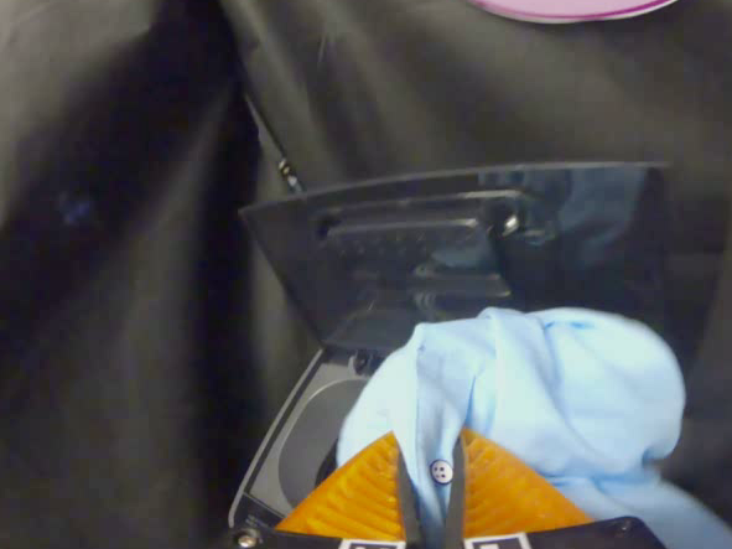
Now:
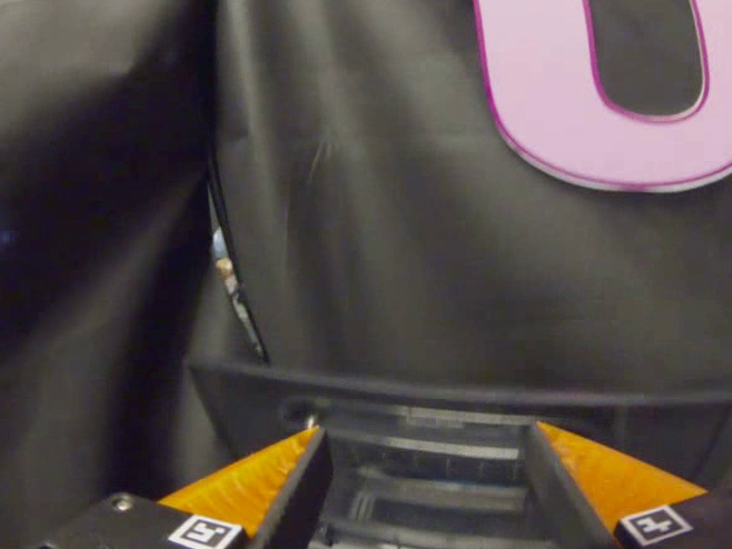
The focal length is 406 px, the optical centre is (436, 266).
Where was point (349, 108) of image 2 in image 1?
[338, 4]
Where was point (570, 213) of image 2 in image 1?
[541, 48]
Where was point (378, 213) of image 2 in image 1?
[384, 78]
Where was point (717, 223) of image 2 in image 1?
[681, 43]
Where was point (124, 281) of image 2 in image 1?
[192, 178]
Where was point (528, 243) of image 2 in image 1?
[512, 79]
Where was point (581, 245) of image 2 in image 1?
[559, 74]
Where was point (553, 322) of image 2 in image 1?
[552, 145]
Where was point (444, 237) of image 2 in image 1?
[442, 86]
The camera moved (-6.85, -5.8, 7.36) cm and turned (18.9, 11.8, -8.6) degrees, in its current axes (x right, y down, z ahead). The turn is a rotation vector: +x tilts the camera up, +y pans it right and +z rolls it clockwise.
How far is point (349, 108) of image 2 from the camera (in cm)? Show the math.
Match in image 1: (338, 4)
Lens distortion: too large to triangulate
Depth ≈ 36.0 cm
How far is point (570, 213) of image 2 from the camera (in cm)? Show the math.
Match in image 1: (541, 48)
Lens distortion: too large to triangulate
Depth ≈ 35.8 cm
